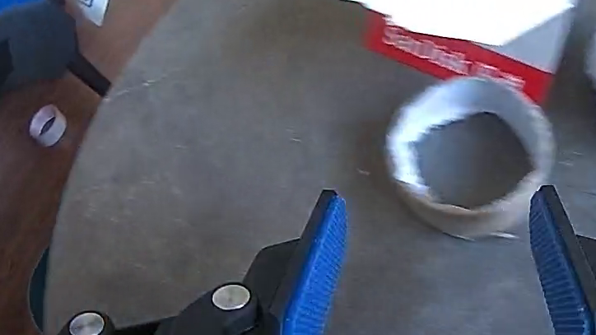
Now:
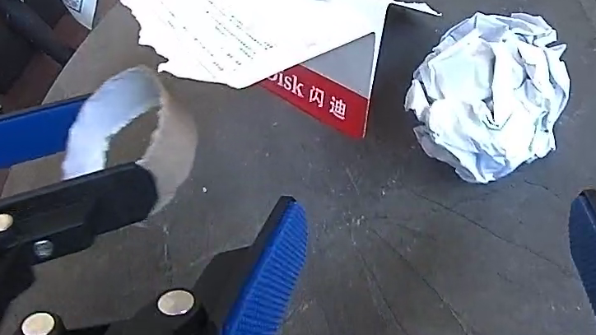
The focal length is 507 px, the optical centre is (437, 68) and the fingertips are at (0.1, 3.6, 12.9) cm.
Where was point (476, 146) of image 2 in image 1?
out of view
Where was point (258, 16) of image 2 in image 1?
out of view
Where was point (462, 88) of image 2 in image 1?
out of view
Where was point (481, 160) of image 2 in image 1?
out of view
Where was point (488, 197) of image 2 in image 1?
out of view
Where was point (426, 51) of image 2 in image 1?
[591, 30]
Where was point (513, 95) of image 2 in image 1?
out of view
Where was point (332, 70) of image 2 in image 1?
[507, 45]
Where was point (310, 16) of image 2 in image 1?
out of view
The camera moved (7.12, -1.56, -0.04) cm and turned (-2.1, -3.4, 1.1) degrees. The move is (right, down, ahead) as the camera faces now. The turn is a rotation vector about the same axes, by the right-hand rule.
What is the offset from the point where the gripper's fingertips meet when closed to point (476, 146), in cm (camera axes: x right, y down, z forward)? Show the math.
Same point in image 1: out of view, so can't triangulate
Depth by eye ≈ 14.0 cm
Right of the camera = (x − centre x) × depth / focal length = (476 − 437) × 14.0 / 507 = 1.1 cm
Down from the camera = (y − centre y) × depth / focal length = (146 − 68) × 14.0 / 507 = 2.2 cm
From the fingertips = (right, down, depth) − fingertips = (1.1, 2.2, 14.0) − (0.1, 3.6, 12.9) = (1.0, -1.4, 1.1) cm
Between the fingers? maybe
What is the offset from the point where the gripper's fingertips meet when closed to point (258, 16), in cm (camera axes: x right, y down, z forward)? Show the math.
Same point in image 1: out of view, so can't triangulate
Depth by eye ≈ 15.1 cm
Right of the camera ≈ -5.6 cm
Down from the camera ≈ -1.6 cm
From the fingertips = (right, down, depth) − fingertips = (-5.6, -1.6, 15.1) − (0.1, 3.6, 12.9) = (-5.7, -5.2, 2.2) cm
Between the fingers? no
